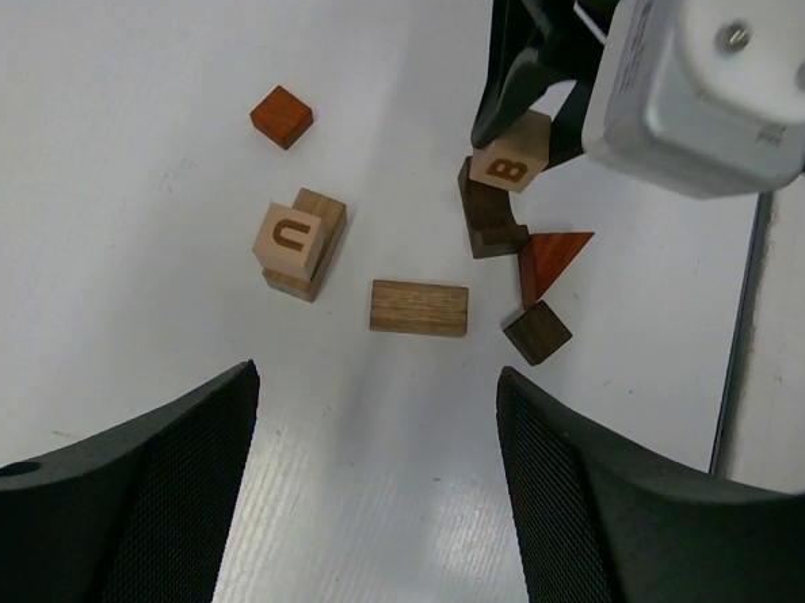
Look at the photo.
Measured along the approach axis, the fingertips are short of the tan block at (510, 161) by 14 cm.
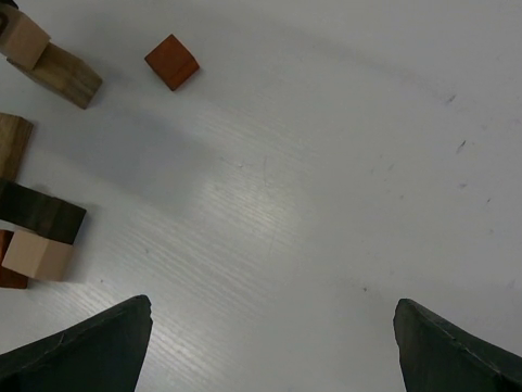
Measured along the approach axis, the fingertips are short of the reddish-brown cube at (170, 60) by 24 cm.
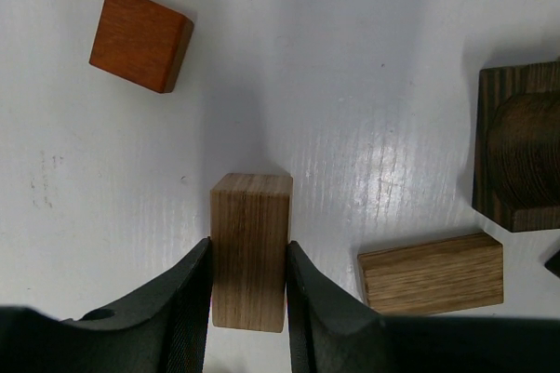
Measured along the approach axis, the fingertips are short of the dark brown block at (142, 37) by 5 cm.
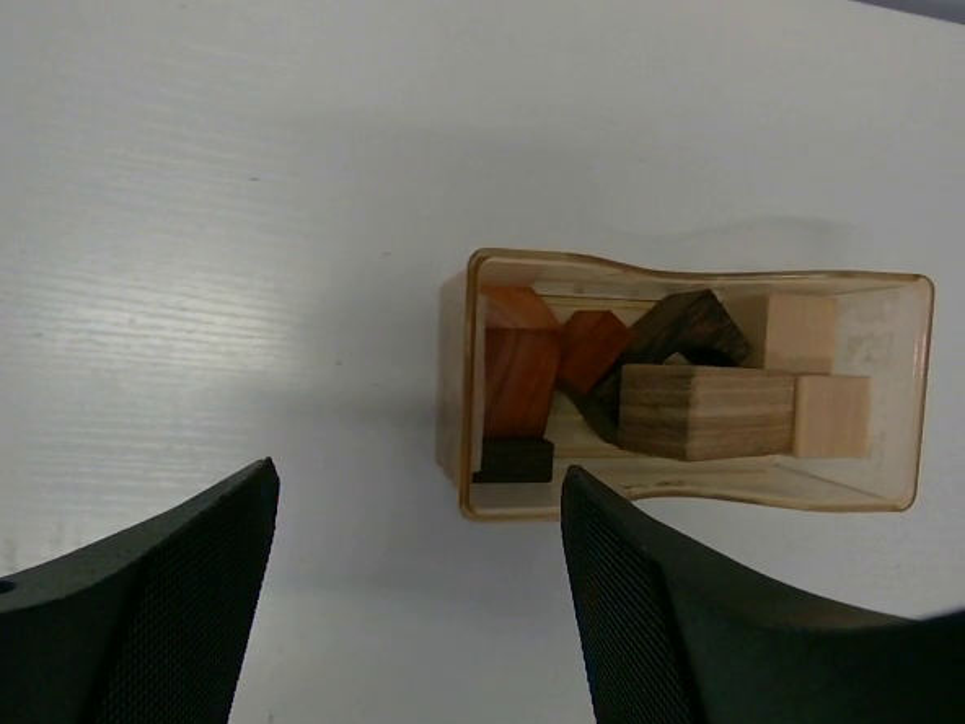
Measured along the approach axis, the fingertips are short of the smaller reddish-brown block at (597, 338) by 8 cm.
